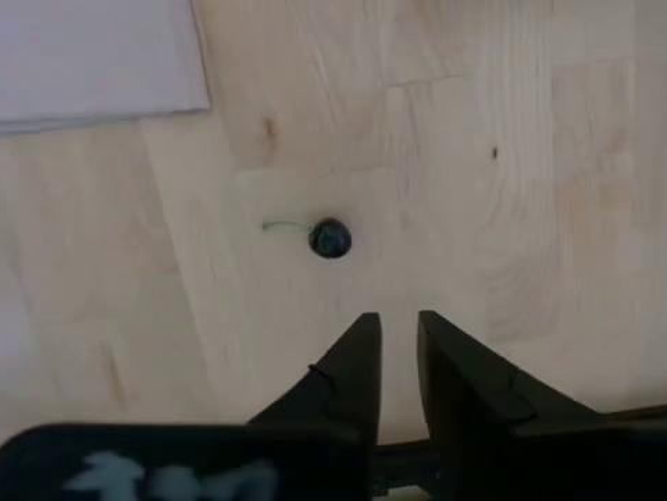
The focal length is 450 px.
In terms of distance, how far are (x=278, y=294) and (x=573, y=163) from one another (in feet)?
0.635

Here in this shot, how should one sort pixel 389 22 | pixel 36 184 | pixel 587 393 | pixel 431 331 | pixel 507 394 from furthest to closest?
pixel 587 393 > pixel 36 184 > pixel 389 22 > pixel 431 331 > pixel 507 394

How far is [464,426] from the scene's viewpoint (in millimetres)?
70

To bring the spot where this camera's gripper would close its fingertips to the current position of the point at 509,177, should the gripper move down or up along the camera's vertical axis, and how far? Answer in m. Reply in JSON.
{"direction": "up", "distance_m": 0.062}

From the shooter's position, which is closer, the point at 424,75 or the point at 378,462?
the point at 424,75

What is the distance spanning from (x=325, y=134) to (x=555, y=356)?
20.7 cm

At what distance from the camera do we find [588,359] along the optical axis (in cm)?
29.1

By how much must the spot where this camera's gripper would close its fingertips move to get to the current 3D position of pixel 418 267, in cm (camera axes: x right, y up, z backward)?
(3.8, 0.8, -16.8)

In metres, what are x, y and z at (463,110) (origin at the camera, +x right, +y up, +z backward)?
(0.074, 0.079, -0.251)

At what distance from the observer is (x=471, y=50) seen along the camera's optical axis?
0.242 metres

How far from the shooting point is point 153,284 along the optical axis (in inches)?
11.20

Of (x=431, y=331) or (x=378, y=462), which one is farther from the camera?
(x=378, y=462)

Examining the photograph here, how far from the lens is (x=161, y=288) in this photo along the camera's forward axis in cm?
28.5

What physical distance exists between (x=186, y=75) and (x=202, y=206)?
0.072m

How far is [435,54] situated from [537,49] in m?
0.056

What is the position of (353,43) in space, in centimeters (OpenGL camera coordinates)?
(1.1, 11.2, -24.3)

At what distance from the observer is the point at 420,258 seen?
27.5 cm

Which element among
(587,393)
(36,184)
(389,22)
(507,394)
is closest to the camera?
(507,394)

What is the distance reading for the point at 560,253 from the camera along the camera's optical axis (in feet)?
0.891

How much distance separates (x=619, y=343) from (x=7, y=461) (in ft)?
1.093

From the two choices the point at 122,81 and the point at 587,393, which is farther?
the point at 587,393

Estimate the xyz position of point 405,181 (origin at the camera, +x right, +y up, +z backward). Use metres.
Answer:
(0.042, 0.040, -0.262)

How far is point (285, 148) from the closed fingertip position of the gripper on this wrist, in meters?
0.175

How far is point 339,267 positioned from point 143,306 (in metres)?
0.127

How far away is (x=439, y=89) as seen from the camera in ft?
0.813

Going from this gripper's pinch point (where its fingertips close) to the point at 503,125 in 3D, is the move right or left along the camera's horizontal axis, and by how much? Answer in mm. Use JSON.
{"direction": "right", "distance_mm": 82}

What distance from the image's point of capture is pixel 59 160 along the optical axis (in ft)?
0.868
